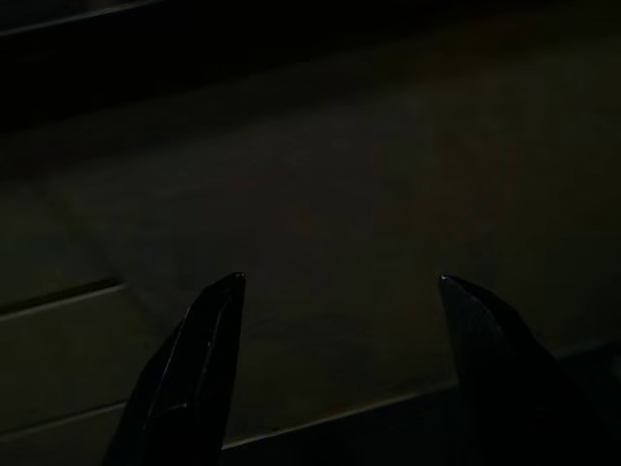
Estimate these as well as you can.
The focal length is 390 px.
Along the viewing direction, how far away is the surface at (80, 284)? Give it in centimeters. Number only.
40.7

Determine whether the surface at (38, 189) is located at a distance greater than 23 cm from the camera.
yes

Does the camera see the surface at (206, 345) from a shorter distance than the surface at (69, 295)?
yes

